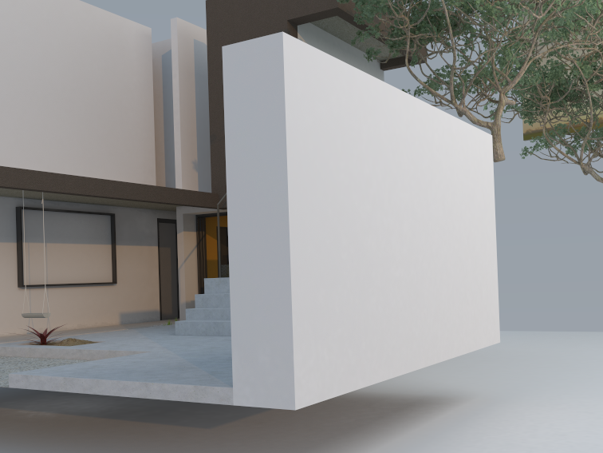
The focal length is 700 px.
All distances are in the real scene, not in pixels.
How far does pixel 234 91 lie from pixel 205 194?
7836 mm

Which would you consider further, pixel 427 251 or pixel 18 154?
pixel 18 154

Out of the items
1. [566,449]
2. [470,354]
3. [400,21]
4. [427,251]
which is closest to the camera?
[566,449]

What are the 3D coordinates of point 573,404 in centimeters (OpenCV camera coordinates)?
(290, 189, 729)

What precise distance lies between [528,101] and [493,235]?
907 centimetres

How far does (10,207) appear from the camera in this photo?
11.5m

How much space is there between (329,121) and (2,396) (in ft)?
22.8

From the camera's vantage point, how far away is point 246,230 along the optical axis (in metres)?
4.58

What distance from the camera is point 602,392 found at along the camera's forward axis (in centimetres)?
791

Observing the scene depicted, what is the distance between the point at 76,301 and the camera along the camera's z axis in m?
12.4

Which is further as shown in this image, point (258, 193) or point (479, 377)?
point (479, 377)

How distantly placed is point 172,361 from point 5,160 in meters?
6.67

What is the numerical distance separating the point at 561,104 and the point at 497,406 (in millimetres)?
10460

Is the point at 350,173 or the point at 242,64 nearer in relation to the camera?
the point at 242,64

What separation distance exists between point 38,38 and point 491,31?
7424 millimetres

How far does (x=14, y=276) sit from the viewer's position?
11.4m

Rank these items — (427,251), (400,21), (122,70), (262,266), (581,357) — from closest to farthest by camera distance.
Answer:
1. (262,266)
2. (427,251)
3. (400,21)
4. (581,357)
5. (122,70)

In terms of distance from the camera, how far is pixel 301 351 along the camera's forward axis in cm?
442

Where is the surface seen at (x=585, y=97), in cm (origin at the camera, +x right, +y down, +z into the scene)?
(666, -303, 1634)

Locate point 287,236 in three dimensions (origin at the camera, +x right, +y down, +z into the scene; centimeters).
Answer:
(-9, 7, 440)

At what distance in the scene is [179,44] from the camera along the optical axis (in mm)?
13852

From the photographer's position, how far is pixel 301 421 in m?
7.06

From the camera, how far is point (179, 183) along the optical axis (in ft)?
44.8
